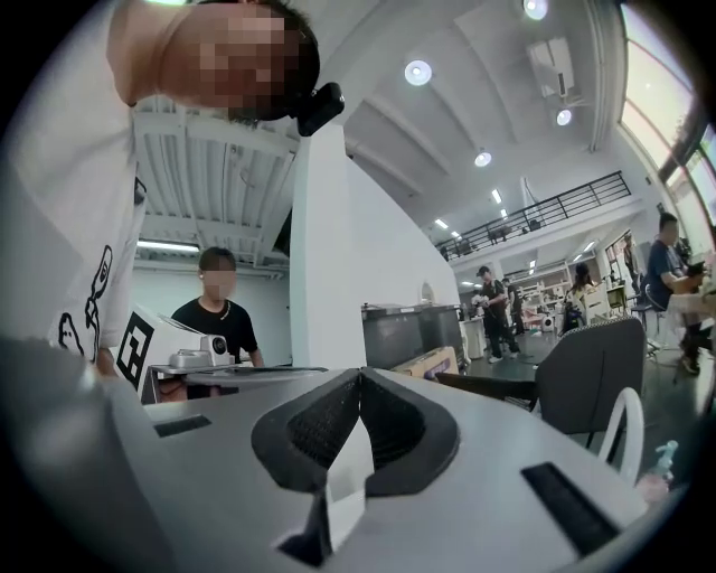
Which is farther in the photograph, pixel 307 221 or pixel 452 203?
pixel 452 203

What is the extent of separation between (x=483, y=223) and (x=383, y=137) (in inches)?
162.90

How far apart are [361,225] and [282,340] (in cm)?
289.8

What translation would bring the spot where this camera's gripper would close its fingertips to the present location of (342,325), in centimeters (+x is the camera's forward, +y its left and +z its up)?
(52.5, 5.3, -10.0)

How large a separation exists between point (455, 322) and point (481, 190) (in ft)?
16.662

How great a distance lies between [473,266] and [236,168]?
6.174 meters

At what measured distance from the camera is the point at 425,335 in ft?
4.257

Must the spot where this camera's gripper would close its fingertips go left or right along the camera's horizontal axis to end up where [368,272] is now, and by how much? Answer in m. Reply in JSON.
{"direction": "right", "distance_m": 0.123}

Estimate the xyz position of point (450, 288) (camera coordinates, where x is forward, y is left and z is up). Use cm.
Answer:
(341.6, -199.9, -7.0)

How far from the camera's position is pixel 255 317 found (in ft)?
10.507

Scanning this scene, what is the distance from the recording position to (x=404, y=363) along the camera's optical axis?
99.0 centimetres

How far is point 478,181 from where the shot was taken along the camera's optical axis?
13.596 ft

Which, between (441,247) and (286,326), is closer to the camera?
(286,326)

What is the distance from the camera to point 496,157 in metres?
3.362

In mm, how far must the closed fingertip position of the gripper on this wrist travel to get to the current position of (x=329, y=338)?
508

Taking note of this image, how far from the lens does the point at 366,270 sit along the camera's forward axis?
75.69 inches

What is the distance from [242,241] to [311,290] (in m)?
2.976

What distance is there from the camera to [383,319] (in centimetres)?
103.8

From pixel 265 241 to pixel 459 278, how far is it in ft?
19.045

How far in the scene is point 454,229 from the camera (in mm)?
5593

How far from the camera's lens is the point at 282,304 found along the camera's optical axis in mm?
3595

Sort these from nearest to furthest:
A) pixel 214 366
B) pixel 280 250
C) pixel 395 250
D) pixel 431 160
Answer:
pixel 214 366, pixel 395 250, pixel 280 250, pixel 431 160

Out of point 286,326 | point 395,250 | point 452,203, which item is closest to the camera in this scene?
point 395,250

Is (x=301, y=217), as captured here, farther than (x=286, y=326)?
No

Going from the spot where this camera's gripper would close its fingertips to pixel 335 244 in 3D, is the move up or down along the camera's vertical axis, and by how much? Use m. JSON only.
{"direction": "up", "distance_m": 0.222}

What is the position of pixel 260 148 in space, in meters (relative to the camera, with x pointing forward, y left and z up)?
(1.086, 0.840, 1.168)

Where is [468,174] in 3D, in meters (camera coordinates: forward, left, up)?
(4.208, -3.456, 3.501)
